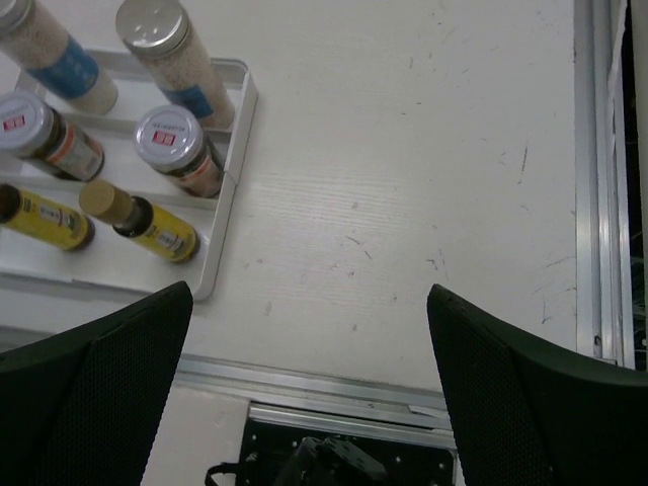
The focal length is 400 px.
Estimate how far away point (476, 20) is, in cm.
47.7
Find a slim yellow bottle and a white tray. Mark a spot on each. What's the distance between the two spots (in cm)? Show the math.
Slim yellow bottle: at (138, 220), depth ~ 32.3 cm
White tray: at (113, 262), depth ~ 43.6 cm
Gap in the image plane ~ 8.9 cm
Depth gap = 43.6 - 32.3 = 11.3 cm
Distance = sqrt(gap in the image plane**2 + depth gap**2) = sqrt(8.9**2 + 11.3**2) = 14.4 cm
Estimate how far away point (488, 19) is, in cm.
47.6
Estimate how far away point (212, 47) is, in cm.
49.4
